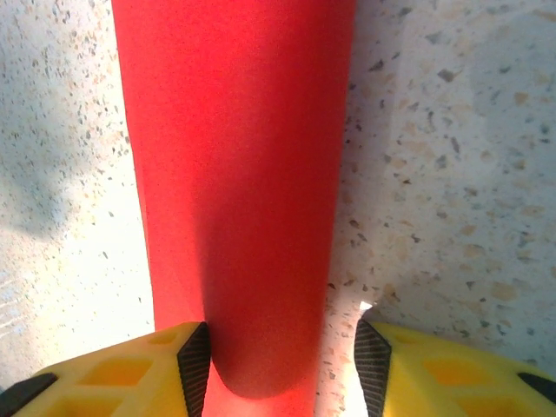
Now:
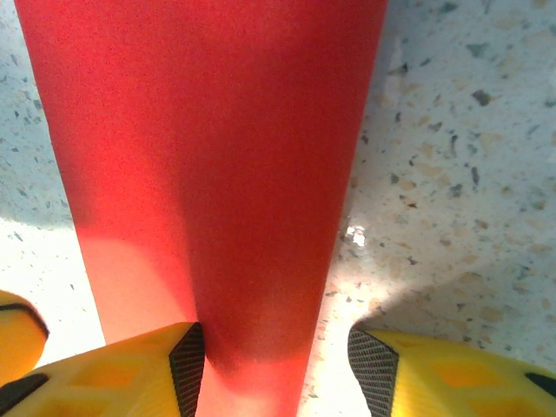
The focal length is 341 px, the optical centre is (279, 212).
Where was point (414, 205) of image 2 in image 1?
[408, 181]
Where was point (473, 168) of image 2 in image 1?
[452, 139]
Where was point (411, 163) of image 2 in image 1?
[399, 143]
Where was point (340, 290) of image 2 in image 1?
[356, 278]
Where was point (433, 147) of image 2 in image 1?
[414, 125]
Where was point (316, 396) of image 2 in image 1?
[347, 409]
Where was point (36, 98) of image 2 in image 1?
[127, 134]
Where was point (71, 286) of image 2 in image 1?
[139, 298]
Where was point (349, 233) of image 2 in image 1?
[357, 216]
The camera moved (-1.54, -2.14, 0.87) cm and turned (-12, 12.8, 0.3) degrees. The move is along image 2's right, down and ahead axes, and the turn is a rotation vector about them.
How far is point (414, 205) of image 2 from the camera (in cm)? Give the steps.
Match in image 1: (408, 181)
Lens distortion: small
With the camera's turn undone = (408, 181) rotated by (12, -12.8, -0.3) degrees = (329, 110)
Parallax in y = 110 - 205 = -95 px
Pixels from centre = 110 - 212 = -102 px
Depth = (focal length × move down - pixels from centre × move ahead) / parallax = (341 × (-2.14) - (-102) × 0.87) / (-95) = (-729.74 - (-88.74)) / (-95) = -641 / (-95) = 6.7 cm
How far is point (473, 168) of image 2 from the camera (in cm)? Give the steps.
Match in image 1: (452, 139)
Lens distortion: small
With the camera's turn undone = (452, 139) rotated by (12, -12.8, -0.3) degrees = (372, 69)
Parallax in x = 372 - 473 = -101 px
Pixels from centre = 372 - 279 = 93 px
Depth = (focal length × move right - pixels from centre × move ahead) / parallax = (341 × (-1.54) - 93 × 0.87) / (-101) = (-525.14 - 80.91) / (-101) = -606.05 / (-101) = 6.0 cm
